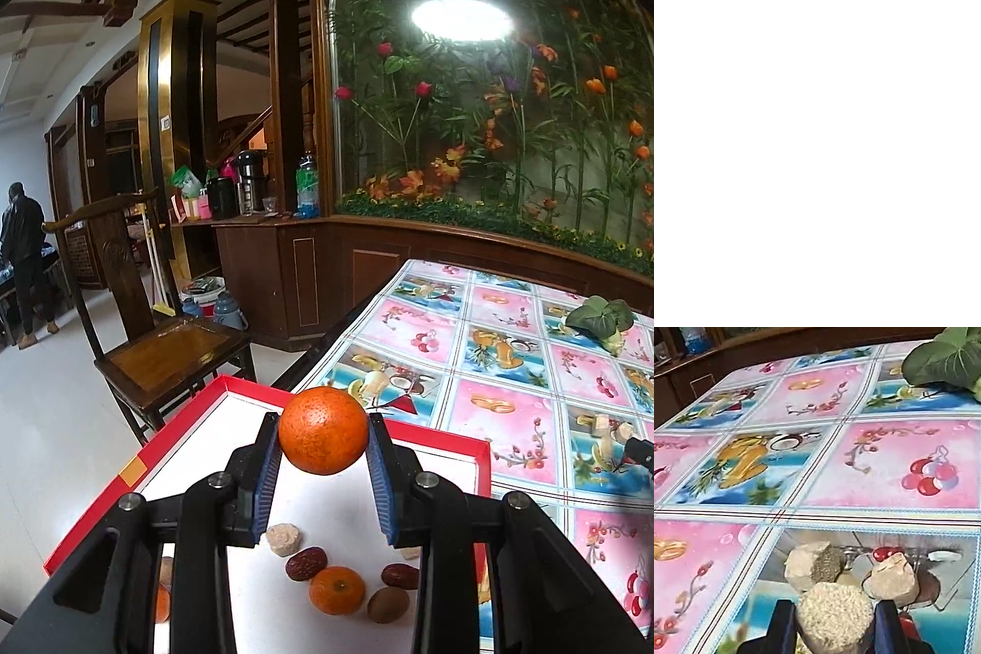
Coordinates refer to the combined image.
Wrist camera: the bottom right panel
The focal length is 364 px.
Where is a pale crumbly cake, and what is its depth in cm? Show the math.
Location: (835, 623)
Opposite edges: (802, 634), (874, 607)
Apparent size = sqrt((874 - 802)**2 + (634 - 607)**2) = 77 px
Actual size ~ 2.6 cm
Depth = focal length * actual size / apparent size = 364 * 2.6 / 77 = 12.3 cm
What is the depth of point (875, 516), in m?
0.23
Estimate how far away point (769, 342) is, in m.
1.23
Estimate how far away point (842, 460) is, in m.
0.30
